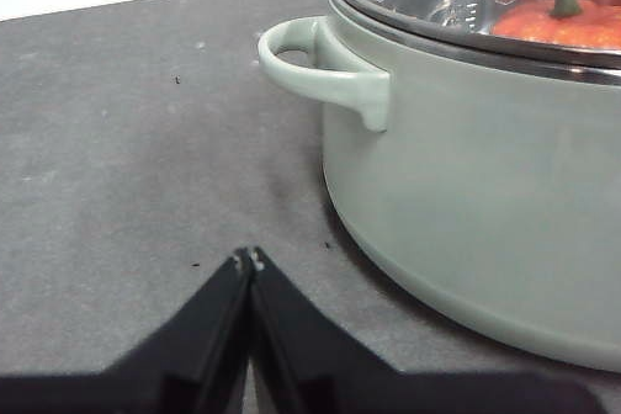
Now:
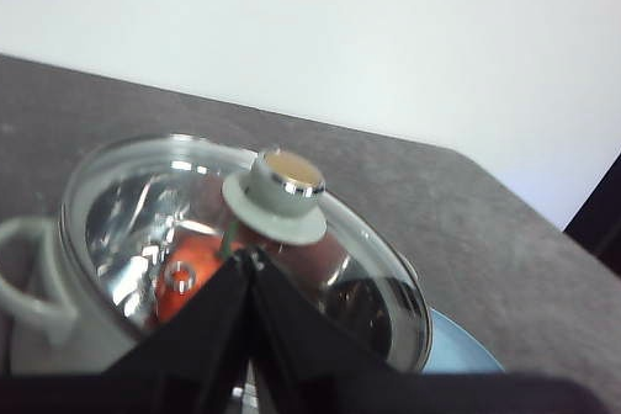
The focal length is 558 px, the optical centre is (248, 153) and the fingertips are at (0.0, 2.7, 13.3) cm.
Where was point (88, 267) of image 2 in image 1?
[380, 13]
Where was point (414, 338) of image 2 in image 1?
out of view
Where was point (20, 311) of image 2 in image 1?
[319, 86]
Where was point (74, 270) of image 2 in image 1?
[367, 26]
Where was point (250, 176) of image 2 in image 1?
out of view
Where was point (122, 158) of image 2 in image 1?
out of view
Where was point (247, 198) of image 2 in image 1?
out of view
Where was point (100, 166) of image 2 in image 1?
out of view
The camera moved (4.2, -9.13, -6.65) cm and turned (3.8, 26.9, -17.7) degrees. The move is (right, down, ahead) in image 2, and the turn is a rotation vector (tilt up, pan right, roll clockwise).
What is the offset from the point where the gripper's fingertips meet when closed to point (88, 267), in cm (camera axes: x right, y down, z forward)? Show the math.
Same point in image 1: (380, 13)
Lens distortion: small
With the camera's turn undone = (380, 13) rotated by (-3.8, -26.9, 17.7) degrees = (147, 59)
Disparity in y = 59 - 267 = -208 px
Pixels from centre = 59 - 153 = -94 px
Depth = (focal length * move down - pixels from centre * move ahead) / disparity = (558 * (-9.13) - (-94) * (-6.65)) / (-208) = (-5094.54 - 625.1) / (-208) = -5719.64 / (-208) = 27.5 cm
Right of the camera = (x - centre x) * depth / focal length = (88 - 248) * 27.5 / 558 = -7.9 cm
Down from the camera = (y - centre y) * depth / focal length = (267 - 153) * 27.5 / 558 = 5.6 cm
From the fingertips = (right, down, depth) - fingertips = (-7.9, 5.6, 27.5) - (0.0, 2.7, 13.3) = (-7.9, 2.9, 14.2) cm
Between the fingers? no
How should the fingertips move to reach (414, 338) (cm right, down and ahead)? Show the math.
Same point in image 1: out of view, so can't triangulate
Estimated depth ≈ 34.5 cm
Right of the camera = (x - centre x) * depth / focal length = (414 - 248) * 34.5 / 558 = 10.3 cm
Down from the camera = (y - centre y) * depth / focal length = (338 - 153) * 34.5 / 558 = 11.4 cm
From the fingertips = (right, down, depth) - fingertips = (10.3, 11.4, 34.5) - (0.0, 2.7, 13.3) = (10.3, 8.7, 21.2) cm
Between the fingers? no
